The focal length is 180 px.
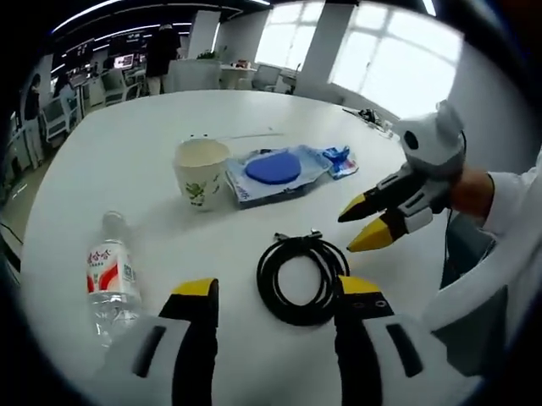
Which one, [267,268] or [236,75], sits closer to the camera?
[267,268]

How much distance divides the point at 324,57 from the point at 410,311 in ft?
10.46

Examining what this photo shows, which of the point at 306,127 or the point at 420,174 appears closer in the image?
the point at 420,174

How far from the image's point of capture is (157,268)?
15.7cm

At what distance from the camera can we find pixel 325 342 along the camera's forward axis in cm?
14.4

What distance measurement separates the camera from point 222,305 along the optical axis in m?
0.15

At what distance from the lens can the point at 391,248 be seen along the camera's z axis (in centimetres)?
27.1

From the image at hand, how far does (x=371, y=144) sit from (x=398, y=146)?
47.0 cm

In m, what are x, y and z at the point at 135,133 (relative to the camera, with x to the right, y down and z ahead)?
(-0.370, -0.179, 0.335)

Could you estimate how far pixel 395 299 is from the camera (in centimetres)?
19.5

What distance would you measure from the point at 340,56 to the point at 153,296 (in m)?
3.14

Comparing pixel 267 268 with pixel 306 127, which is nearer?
pixel 267 268

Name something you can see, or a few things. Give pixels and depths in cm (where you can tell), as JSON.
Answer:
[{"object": "small blue packet", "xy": [339, 159], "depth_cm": 42.5}, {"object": "long white strip", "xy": [246, 135], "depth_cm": 42.9}, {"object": "blue disc", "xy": [275, 173], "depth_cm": 30.8}, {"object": "water bottle", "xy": [110, 279]}, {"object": "white table", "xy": [127, 144]}, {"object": "paper cup", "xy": [201, 173], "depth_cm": 18.3}]

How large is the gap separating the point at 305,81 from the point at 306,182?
3.08 metres

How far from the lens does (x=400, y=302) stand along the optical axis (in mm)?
191

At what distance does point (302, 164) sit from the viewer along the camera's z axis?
13.74 inches

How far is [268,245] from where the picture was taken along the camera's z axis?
22.2 cm

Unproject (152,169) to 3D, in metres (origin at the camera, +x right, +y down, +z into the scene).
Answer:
(-0.225, -0.057, 0.262)
